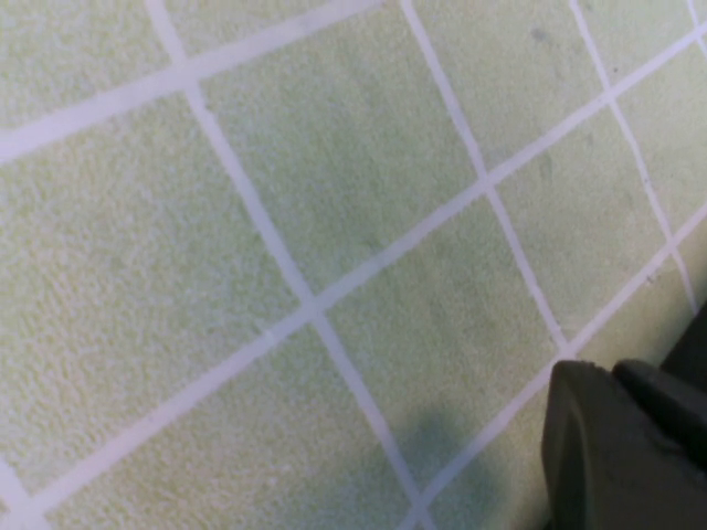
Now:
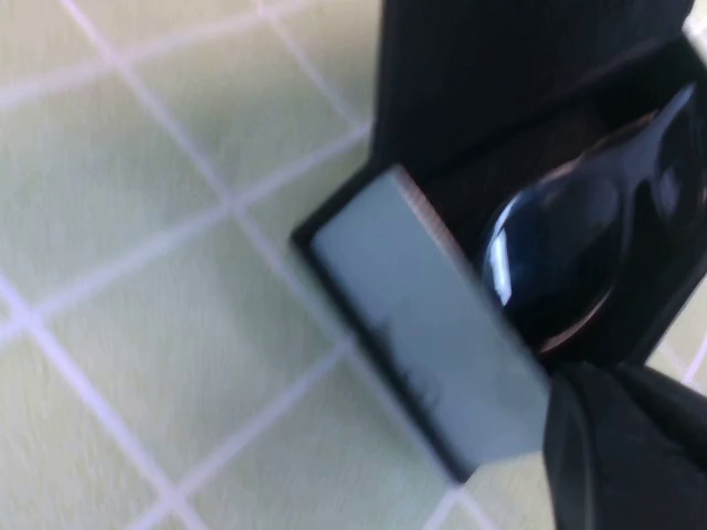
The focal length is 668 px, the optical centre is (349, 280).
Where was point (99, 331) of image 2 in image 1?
out of view
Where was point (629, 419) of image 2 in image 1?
on the gripper
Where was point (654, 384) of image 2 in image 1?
on the gripper
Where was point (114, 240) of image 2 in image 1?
out of view
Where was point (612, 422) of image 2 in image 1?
on the gripper
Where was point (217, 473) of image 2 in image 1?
out of view
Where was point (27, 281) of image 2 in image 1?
out of view
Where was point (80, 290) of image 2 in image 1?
out of view
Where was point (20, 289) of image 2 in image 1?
out of view
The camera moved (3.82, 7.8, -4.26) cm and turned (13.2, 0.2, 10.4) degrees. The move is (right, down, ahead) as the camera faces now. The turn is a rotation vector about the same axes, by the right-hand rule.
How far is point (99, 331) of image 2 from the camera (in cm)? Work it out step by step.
Match in image 1: out of view, so can't triangulate
Depth by eye ≈ 11.5 cm
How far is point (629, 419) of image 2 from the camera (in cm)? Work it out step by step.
Match in image 1: it moves with the camera, so can't triangulate
Depth by eye ≈ 9.1 cm
